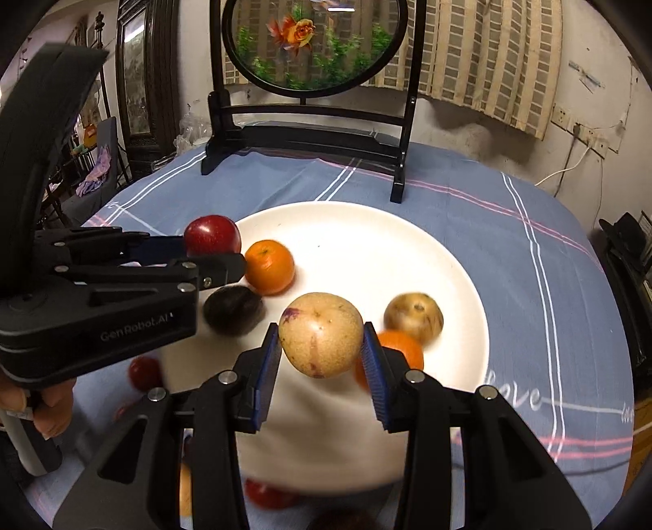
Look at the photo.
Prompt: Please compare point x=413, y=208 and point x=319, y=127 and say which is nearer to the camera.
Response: point x=413, y=208

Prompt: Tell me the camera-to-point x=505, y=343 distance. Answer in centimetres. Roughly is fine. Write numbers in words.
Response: eighteen centimetres

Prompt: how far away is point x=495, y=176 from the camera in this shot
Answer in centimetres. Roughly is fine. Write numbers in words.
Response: thirty-nine centimetres

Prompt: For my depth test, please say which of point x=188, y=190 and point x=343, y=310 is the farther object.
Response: point x=188, y=190

